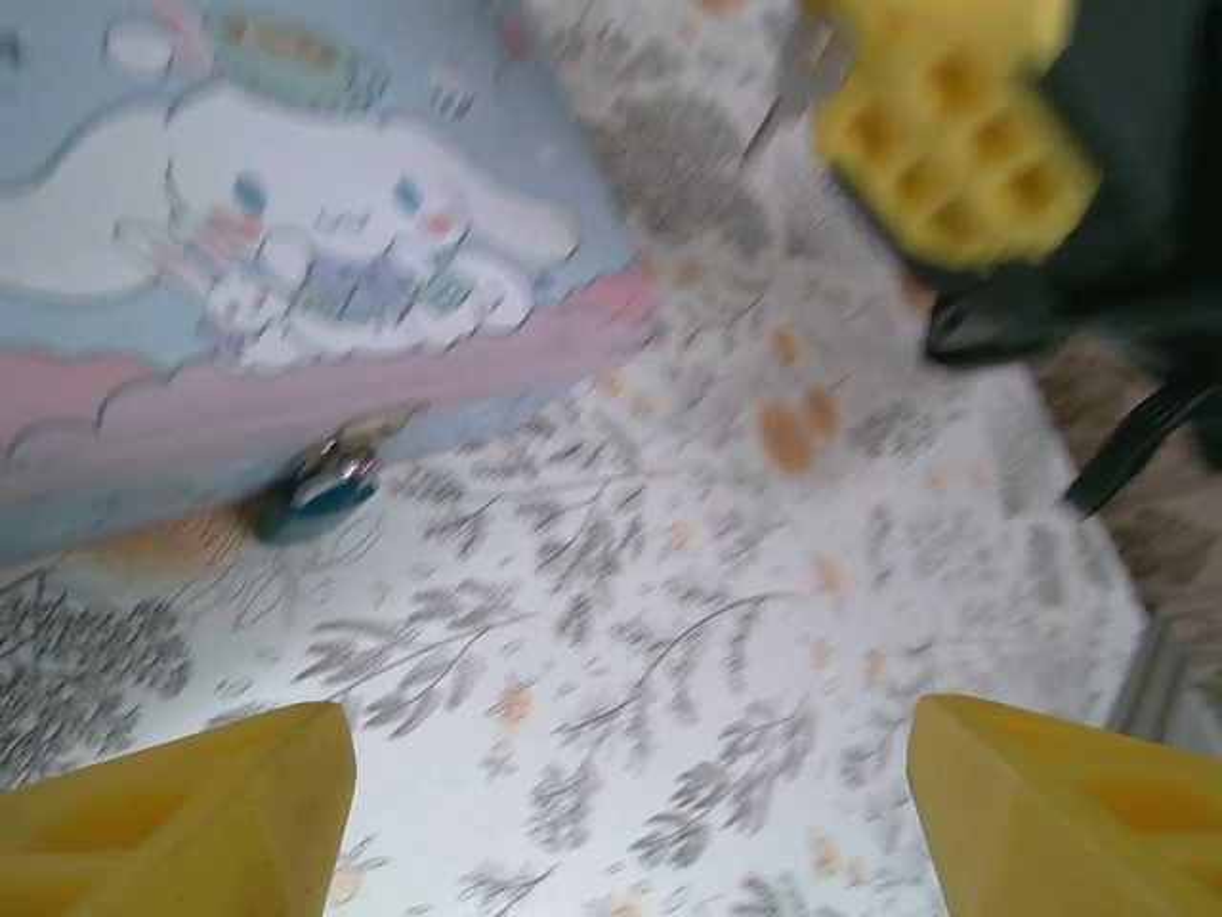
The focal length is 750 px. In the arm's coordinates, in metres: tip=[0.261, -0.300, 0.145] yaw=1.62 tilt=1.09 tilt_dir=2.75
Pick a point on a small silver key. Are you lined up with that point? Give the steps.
Small silver key: pixel (816, 48)
Going straight down, the gripper lands at: (308, 790)
Gap right in the image ≈ 0.015 m
Gap up in the image ≈ 0.108 m
Image right, in the arm's axes = (cos(yaw), sin(yaw)) = (cos(1.62), sin(1.62)) = (-0.049, 0.999)
Image up, in the arm's axes = (-sin(yaw), cos(yaw)) = (-0.999, -0.049)
Move = gap right × image right + gap up × image up = 0.015 × (-0.049, 0.999) + 0.108 × (-0.999, -0.049) = (-0.109, 0.010) m
New position = tip + move = (0.261, -0.300) + (-0.109, 0.010) = (0.152, -0.290) m
Length of the move = √((-0.109)² + 0.010²) = 0.109 m
Lined up (within 0.02 m)? 0.109 ≥ 0.02, so no
